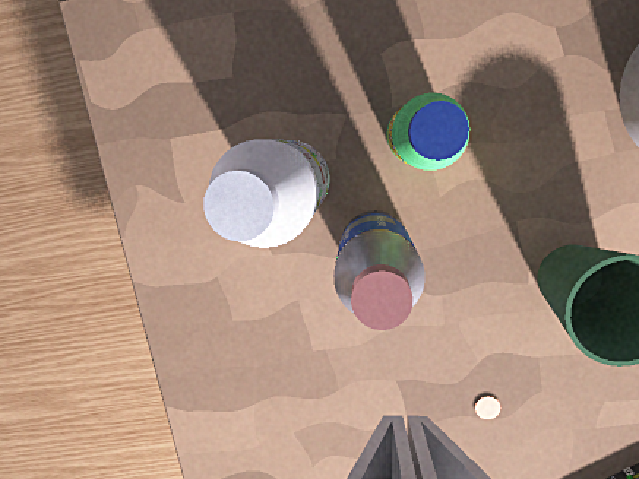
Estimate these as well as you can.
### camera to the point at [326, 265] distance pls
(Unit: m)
0.368

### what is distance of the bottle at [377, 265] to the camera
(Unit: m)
0.242

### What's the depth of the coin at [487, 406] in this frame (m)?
0.378

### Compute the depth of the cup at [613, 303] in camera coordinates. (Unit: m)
0.331

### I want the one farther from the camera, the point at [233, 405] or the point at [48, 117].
point at [48, 117]

